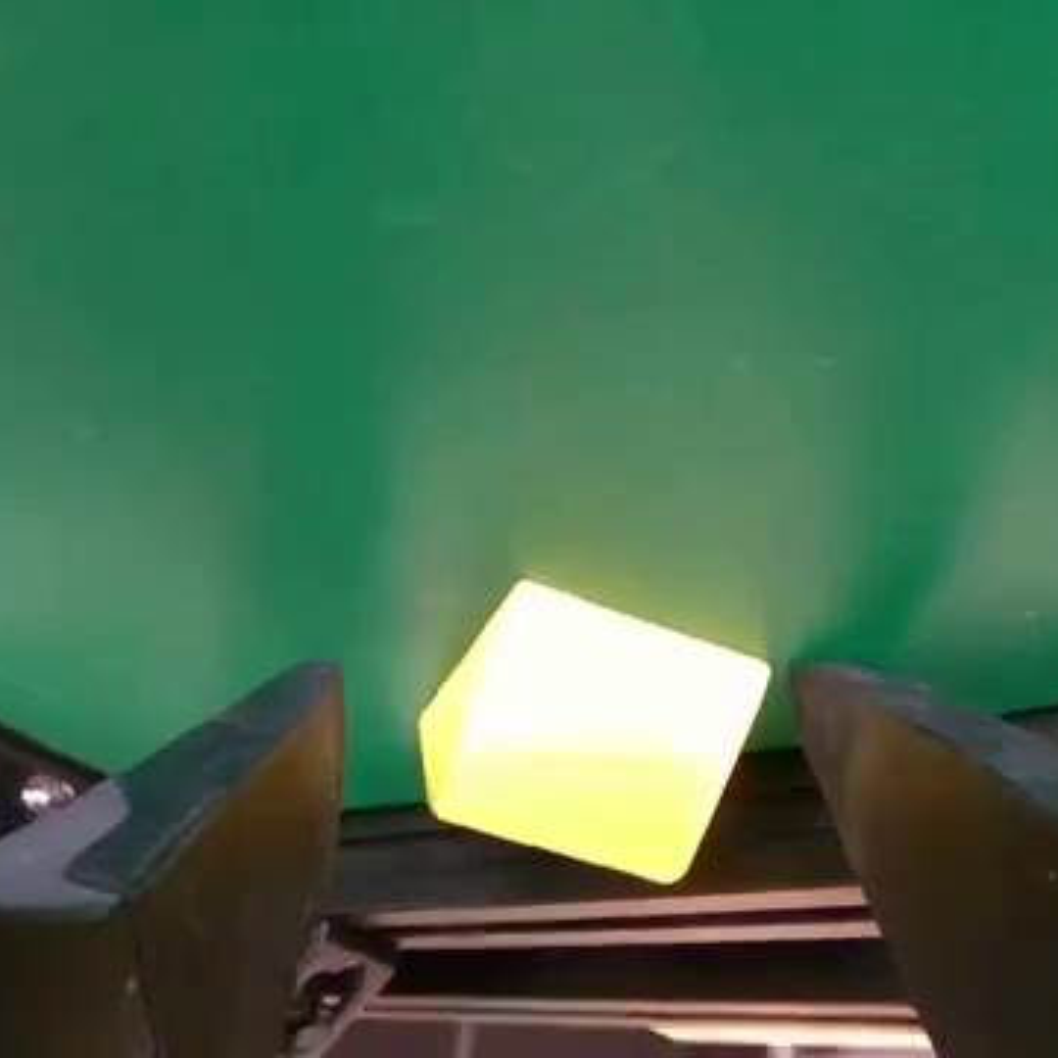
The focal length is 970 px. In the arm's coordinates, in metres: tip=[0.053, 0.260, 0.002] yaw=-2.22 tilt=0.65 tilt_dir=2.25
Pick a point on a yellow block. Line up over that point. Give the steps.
Yellow block: at (595, 730)
Where the gripper would land: (600, 697)
Offset right in the picture ≈ 0.000 m
Offset up in the picture ≈ 0.005 m, after correcting for the viewing angle (in raw pixels, the point is below the landing spot)
Picture right, in the arm's axes = (cos(yaw), sin(yaw)) = (cos(-2.22), sin(-2.22)) = (-0.605, -0.797)
Picture up, in the arm's axes = (-sin(yaw), cos(yaw)) = (0.797, -0.605)
Move = offset right × picture right + offset up × picture up = 0.000 × (-0.605, -0.797) + 0.005 × (0.797, -0.605) = (0.004, -0.003) m
New position = tip + move = (0.053, 0.260) + (0.004, -0.003) = (0.057, 0.257) m
Length of the move = √(0.004² + (-0.003)²) = 0.005 m
Lined up before moving (within 0.02 m)? 0.005 < 0.02, so yes
